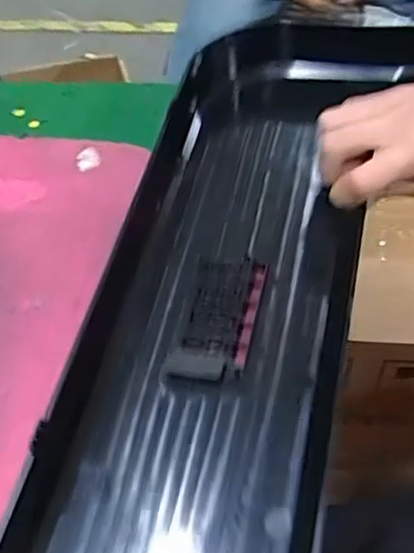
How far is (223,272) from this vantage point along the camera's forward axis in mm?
416

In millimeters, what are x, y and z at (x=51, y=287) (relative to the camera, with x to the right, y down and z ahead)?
(-101, 8, 427)

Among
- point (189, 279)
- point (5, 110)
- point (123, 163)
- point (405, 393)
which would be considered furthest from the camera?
point (405, 393)

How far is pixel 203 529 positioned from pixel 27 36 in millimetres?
1941

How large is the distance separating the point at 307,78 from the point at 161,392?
0.964 feet

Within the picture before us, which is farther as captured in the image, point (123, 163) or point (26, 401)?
point (123, 163)

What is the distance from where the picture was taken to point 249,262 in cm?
41.9

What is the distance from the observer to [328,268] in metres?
0.42

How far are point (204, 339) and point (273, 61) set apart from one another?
0.829ft

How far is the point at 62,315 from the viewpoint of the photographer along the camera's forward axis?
1.349 ft

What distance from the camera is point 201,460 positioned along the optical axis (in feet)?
1.11

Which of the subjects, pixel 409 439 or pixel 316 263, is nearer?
pixel 316 263

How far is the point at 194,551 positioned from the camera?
1.016 feet

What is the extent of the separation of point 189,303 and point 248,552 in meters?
0.15

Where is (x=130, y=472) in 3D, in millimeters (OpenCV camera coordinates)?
(-40, 102, 336)

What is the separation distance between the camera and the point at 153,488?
33.0cm

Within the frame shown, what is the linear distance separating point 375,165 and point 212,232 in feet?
0.35

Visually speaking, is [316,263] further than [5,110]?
No

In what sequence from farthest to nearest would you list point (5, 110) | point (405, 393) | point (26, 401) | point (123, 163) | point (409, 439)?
point (409, 439), point (405, 393), point (5, 110), point (123, 163), point (26, 401)

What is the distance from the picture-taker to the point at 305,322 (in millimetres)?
390

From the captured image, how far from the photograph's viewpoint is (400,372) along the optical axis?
2.354ft

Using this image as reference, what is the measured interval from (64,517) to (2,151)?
28.9 centimetres

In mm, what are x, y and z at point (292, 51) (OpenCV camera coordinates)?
(65, -170, 529)
